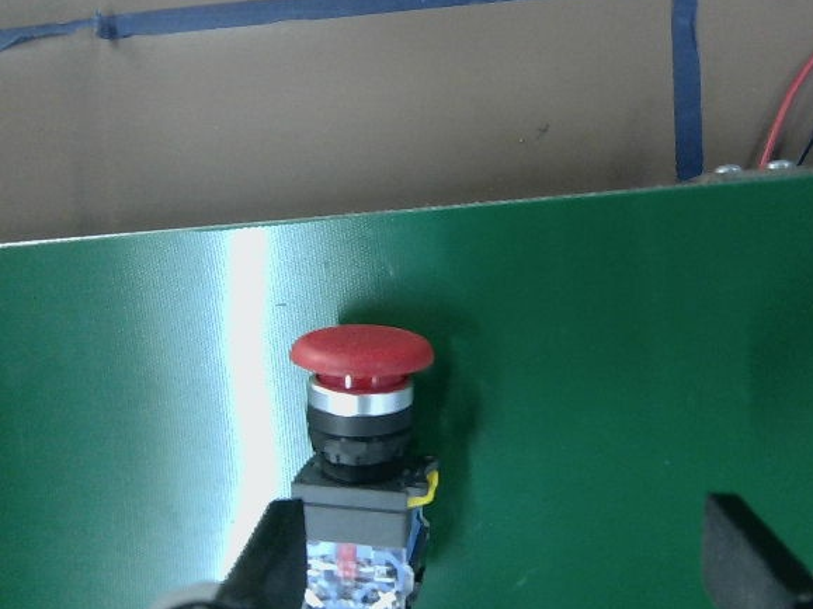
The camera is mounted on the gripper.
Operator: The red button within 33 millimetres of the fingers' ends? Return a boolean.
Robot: false
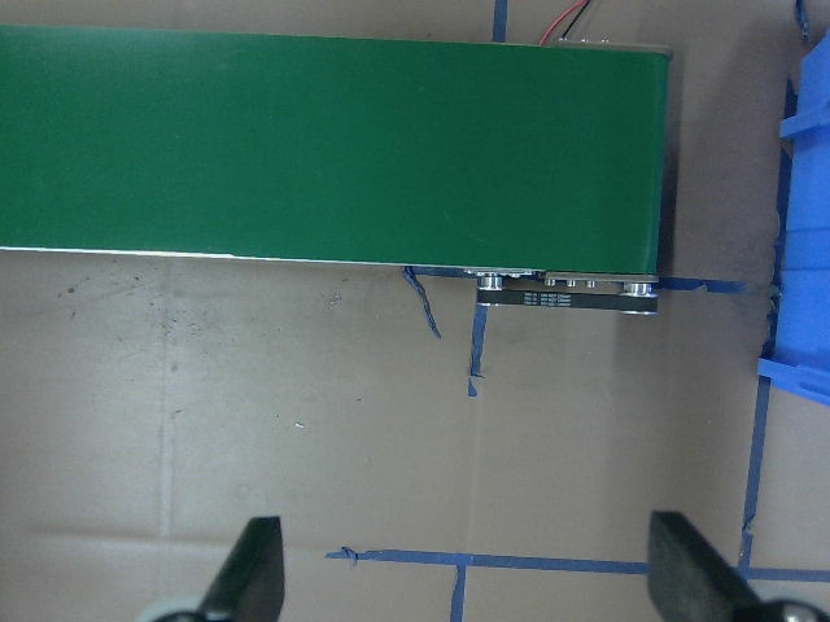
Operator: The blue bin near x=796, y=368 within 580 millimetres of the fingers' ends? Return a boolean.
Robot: true
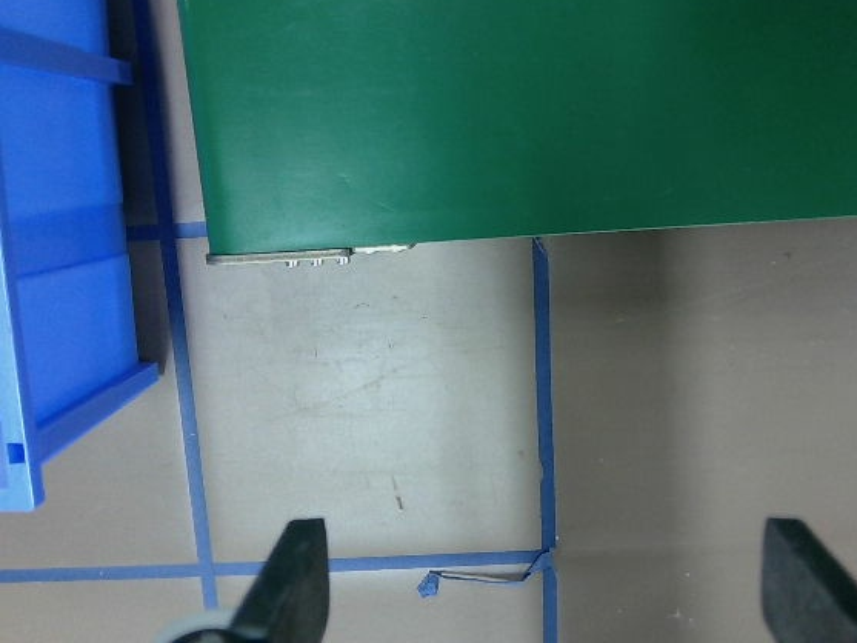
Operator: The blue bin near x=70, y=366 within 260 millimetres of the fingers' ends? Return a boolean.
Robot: false
